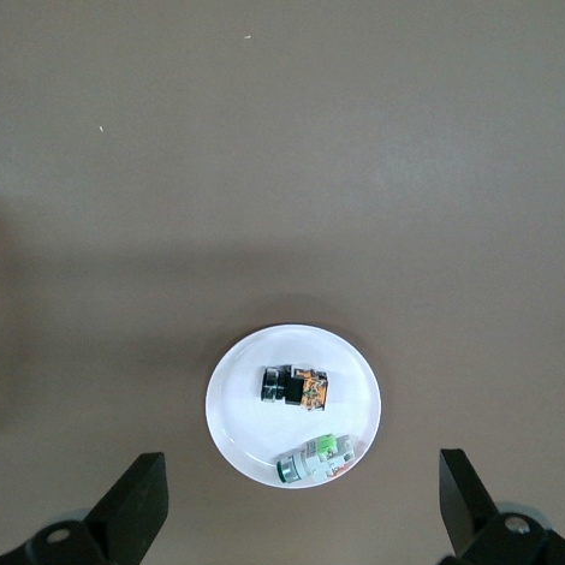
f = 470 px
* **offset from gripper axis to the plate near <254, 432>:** 72mm to the left, 134mm down
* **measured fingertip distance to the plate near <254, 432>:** 365mm
